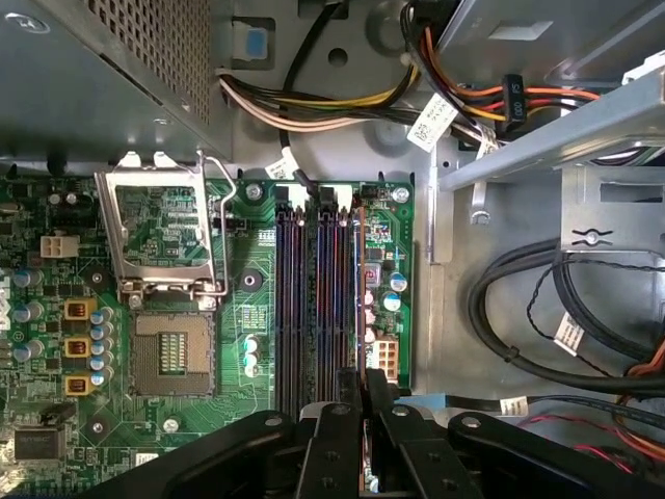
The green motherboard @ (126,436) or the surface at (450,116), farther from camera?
Farther: the green motherboard @ (126,436)
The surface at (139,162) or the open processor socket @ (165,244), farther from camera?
Farther: the open processor socket @ (165,244)
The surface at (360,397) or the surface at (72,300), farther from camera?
Farther: the surface at (72,300)
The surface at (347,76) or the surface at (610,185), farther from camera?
Farther: the surface at (347,76)
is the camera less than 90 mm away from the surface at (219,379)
No
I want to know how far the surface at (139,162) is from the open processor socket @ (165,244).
That's roughly 43 mm.
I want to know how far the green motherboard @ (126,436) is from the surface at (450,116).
~216 mm
